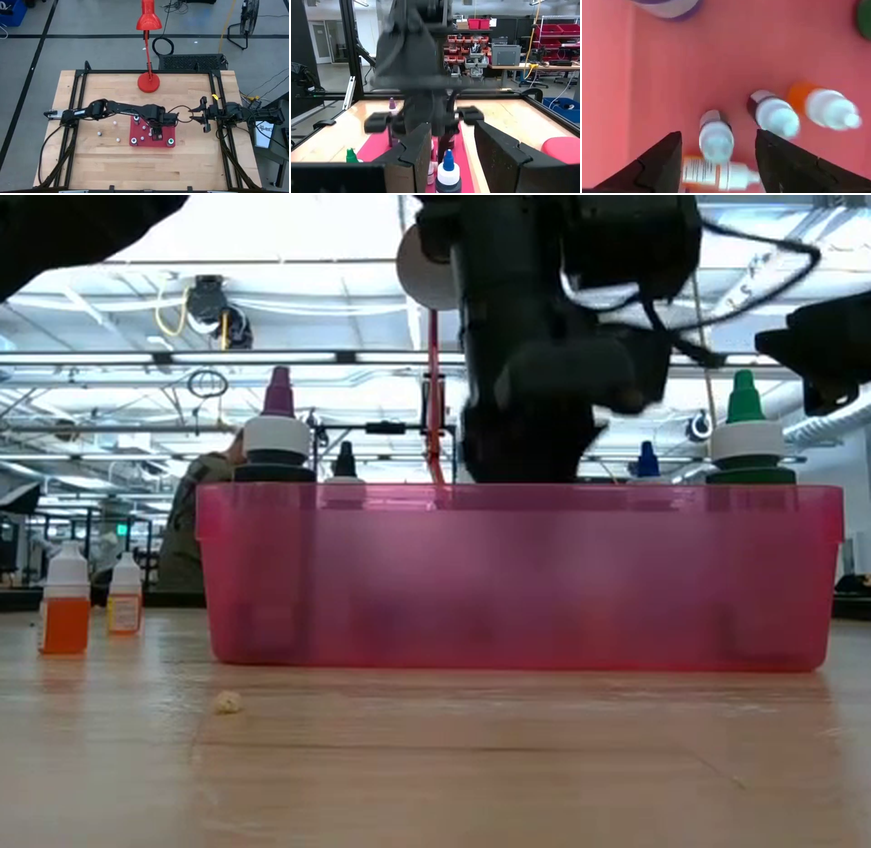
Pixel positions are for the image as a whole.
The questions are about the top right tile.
1. gap between jaw tips and the small white-capped bottle near (716, 136)?
0.7 cm.
